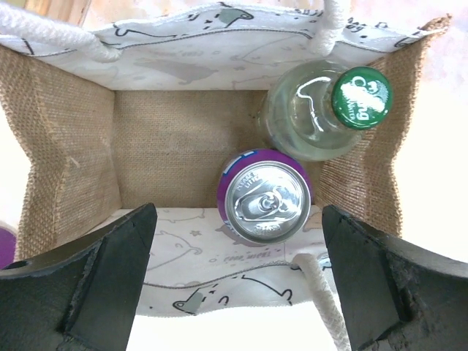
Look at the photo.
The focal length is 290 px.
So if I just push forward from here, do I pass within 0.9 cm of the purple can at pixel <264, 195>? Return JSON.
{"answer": false}
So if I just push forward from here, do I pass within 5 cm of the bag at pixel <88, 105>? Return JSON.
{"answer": false}
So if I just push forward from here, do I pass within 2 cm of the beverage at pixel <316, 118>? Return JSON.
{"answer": false}
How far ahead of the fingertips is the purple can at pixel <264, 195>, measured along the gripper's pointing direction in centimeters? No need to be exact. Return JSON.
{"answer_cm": 2}
